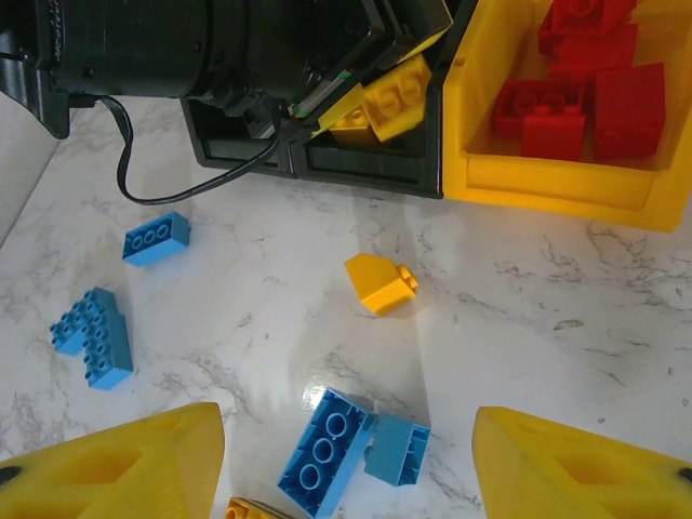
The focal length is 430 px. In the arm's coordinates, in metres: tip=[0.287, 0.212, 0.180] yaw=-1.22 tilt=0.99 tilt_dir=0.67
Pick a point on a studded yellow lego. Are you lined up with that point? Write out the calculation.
Studded yellow lego: at (395, 100)
Spot straight below the gripper: (486, 463)
Error right in the image ≈ -0.011 m
Error up in the image ≈ 0.195 m
Image right, in the arm's axes = (cos(yaw), sin(yaw)) = (cos(-1.22), sin(-1.22)) = (0.344, -0.939)
Image up, in the arm's axes = (-sin(yaw), cos(yaw)) = (0.939, 0.344)
Move = error right · image right + error up · image up = -0.011 · (0.344, -0.939) + 0.195 · (0.939, 0.344) = (0.179, 0.077) m
Goal = tip + move = (0.287, 0.212) + (0.179, 0.077) = (0.466, 0.289) m
Length of the move = √(0.179² + 0.077²) = 0.195 m
Lined up (within 0.02 m)? 0.195 ≥ 0.02, so no
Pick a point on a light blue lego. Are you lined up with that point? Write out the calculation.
Light blue lego: at (162, 238)
Spot straight below the gripper: (486, 463)
Error right in the image ≈ -0.257 m
Error up in the image ≈ 0.191 m
Image right, in the arm's axes = (cos(yaw), sin(yaw)) = (cos(-1.22), sin(-1.22)) = (0.344, -0.939)
Image up, in the arm's axes = (-sin(yaw), cos(yaw)) = (0.939, 0.344)
Move = error right · image right + error up · image up = -0.257 · (0.344, -0.939) + 0.191 · (0.939, 0.344) = (0.091, 0.307) m
Goal = tip + move = (0.287, 0.212) + (0.091, 0.307) = (0.378, 0.519) m
Length of the move = √(0.091² + 0.307²) = 0.320 m
Lined up (within 0.02 m)? 0.320 ≥ 0.02, so no
